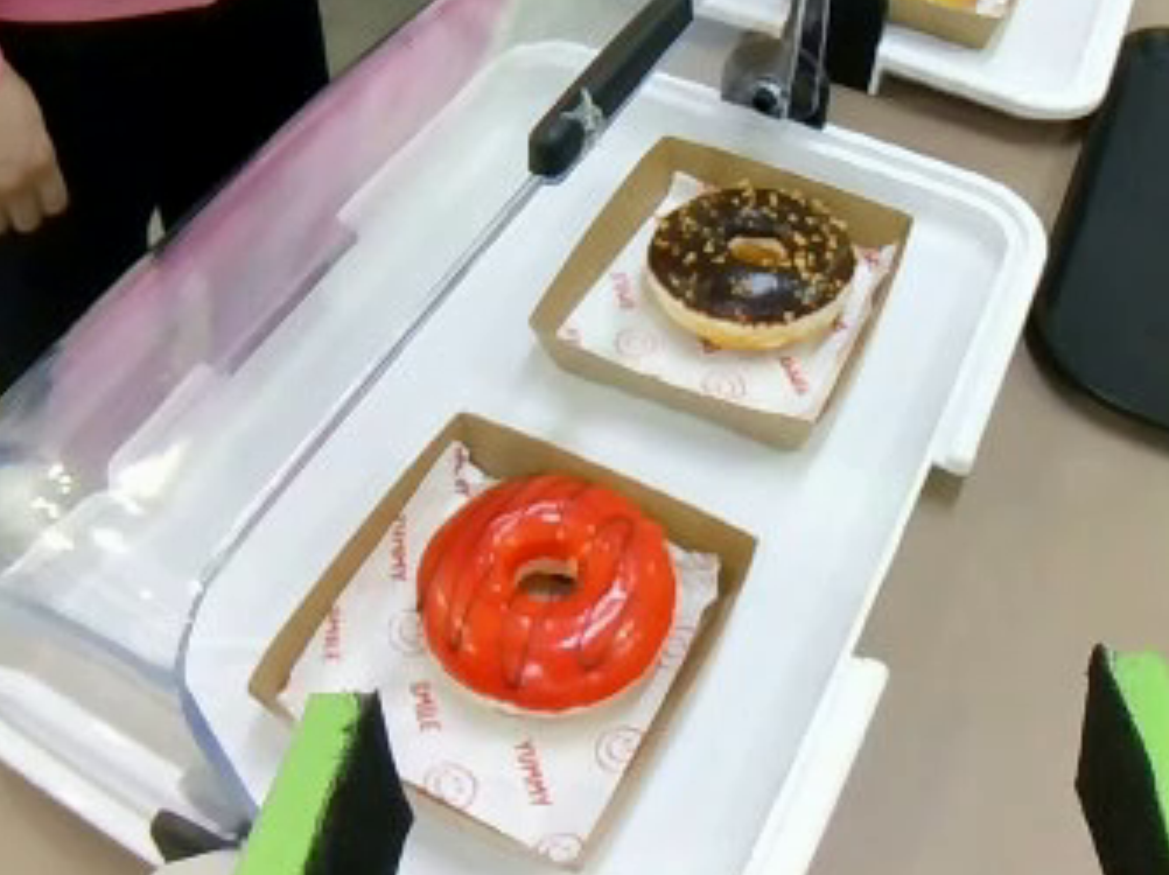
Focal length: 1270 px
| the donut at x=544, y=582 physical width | 0.091 meters |
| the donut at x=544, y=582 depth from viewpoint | 0.453 meters |
